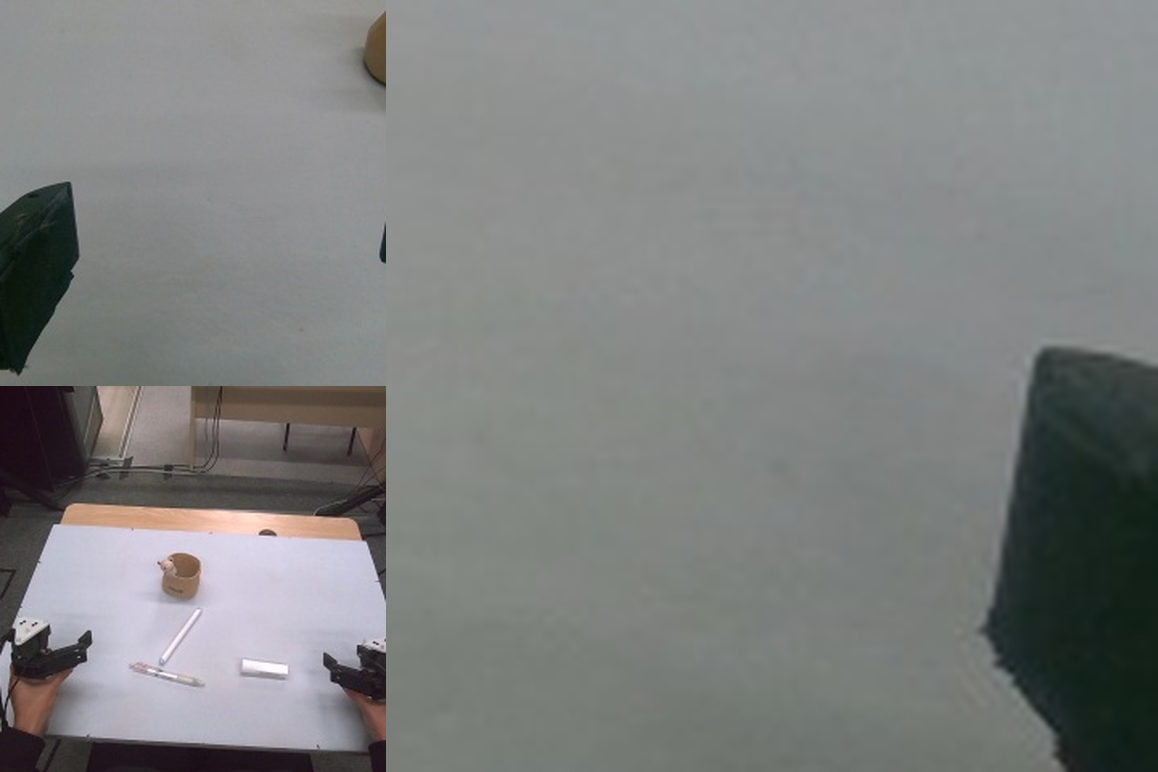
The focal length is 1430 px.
<question>What distance separates point x=703, y=290 from the camera?
a) 153 mm b) 88 mm</question>
<answer>a) 153 mm</answer>
<question>How far is point x=558, y=127 from me, looking through this camera?
a) 699 mm b) 336 mm c) 161 mm</question>
<answer>c) 161 mm</answer>
<question>Which is further into the scene, point x=558, y=592 or point x=599, y=160?
a) point x=599, y=160 b) point x=558, y=592</question>
<answer>a) point x=599, y=160</answer>
